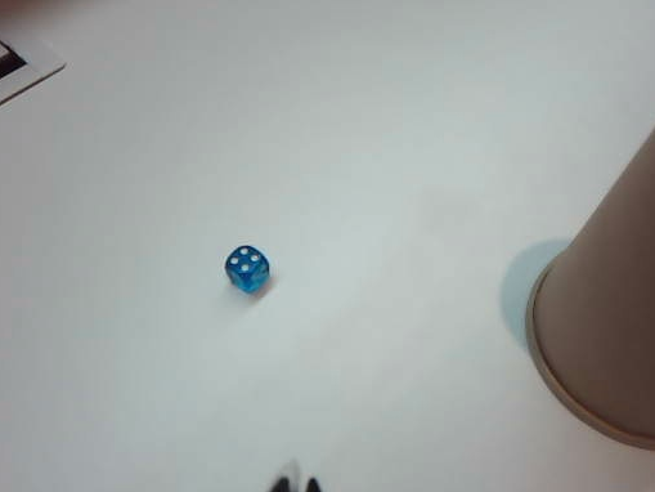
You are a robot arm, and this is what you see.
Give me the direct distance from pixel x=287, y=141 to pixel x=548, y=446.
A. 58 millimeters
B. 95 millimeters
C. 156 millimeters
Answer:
C
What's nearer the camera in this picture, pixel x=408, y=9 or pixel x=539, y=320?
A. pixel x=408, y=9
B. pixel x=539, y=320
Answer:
B
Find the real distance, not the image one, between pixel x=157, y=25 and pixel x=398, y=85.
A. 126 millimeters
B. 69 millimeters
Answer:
A
